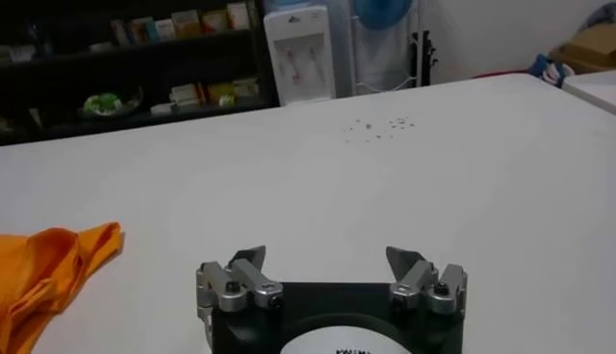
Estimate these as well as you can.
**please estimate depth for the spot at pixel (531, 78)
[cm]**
Roughly 59.6cm.

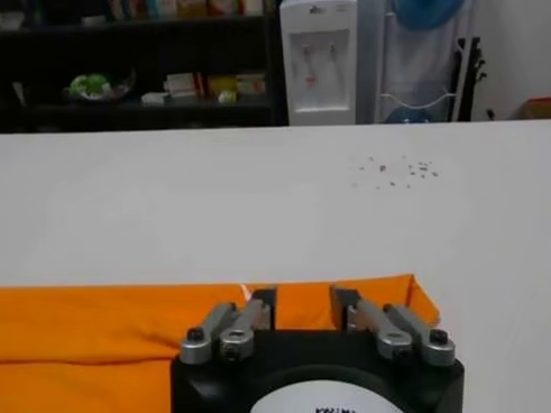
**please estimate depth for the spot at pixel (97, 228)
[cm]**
Roughly 47.2cm.

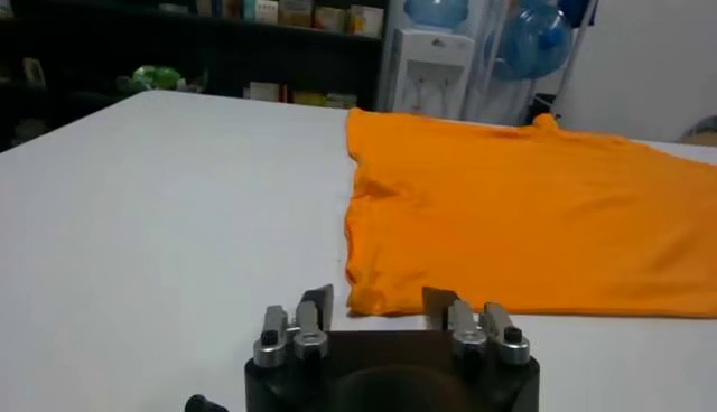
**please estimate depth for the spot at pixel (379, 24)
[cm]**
Roughly 151.9cm.

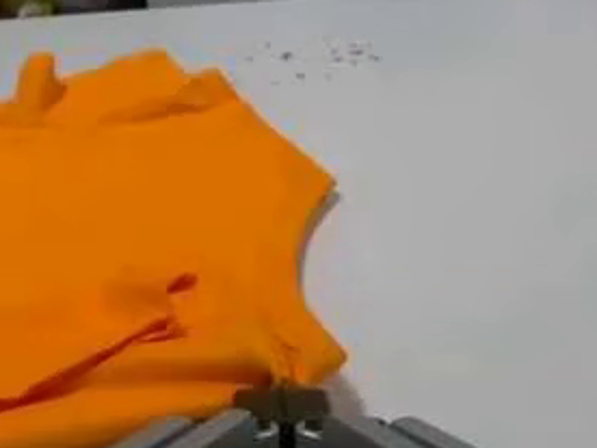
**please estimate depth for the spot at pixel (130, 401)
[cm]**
Roughly 25.4cm.

